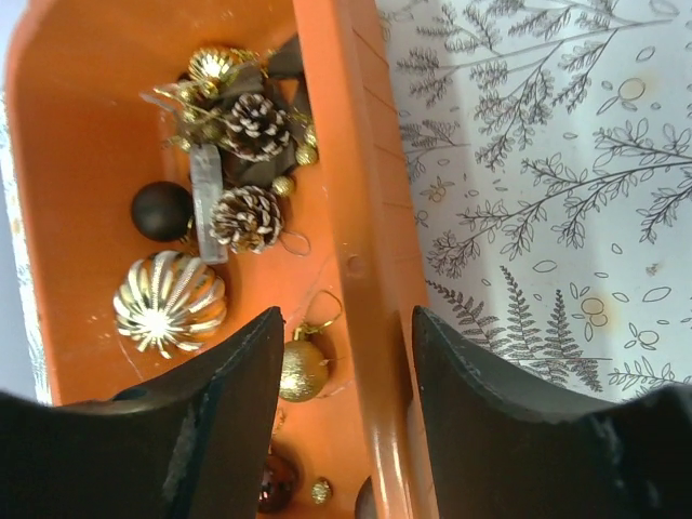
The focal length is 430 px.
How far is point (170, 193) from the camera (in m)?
0.311
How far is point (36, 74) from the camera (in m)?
0.286
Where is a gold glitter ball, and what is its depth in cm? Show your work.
Location: (304, 370)
Edges: (301, 401), (309, 342)
Apparent size = sqrt((309 - 301)**2 + (401 - 342)**2) = 60 px
True size ~ 3.5 cm
Depth = focal length * true size / apparent size = 430 * 3.5 / 60 = 25.1 cm
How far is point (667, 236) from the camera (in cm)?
17.2
